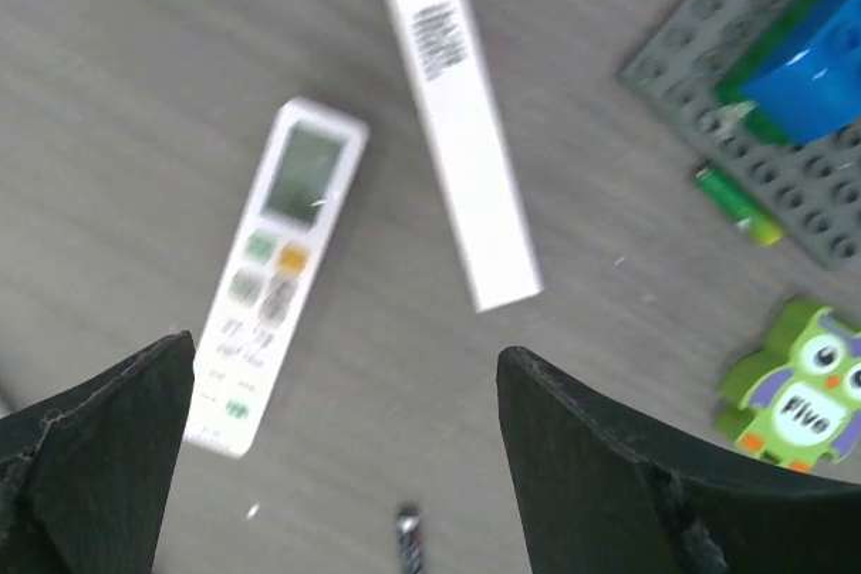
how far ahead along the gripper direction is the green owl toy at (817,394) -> 1.8 in along the approach axis.
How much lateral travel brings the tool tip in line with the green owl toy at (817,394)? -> Maybe 7.8 in to the right.
